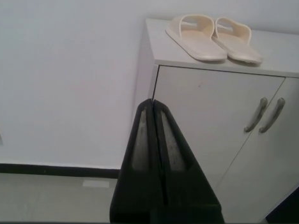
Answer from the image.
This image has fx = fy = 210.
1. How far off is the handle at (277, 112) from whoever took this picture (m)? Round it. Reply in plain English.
The z-distance from the camera to the handle at (277, 112) is 0.51 m.
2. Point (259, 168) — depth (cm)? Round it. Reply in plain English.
The camera is separated from point (259, 168) by 66 cm.
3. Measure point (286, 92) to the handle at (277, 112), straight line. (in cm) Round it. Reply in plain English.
Taking depth into account, point (286, 92) and the handle at (277, 112) are 5 cm apart.
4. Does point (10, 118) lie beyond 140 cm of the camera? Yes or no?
no
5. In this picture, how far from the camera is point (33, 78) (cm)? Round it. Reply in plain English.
Point (33, 78) appears at a camera distance of 72 cm.
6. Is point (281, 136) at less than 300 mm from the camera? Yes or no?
no
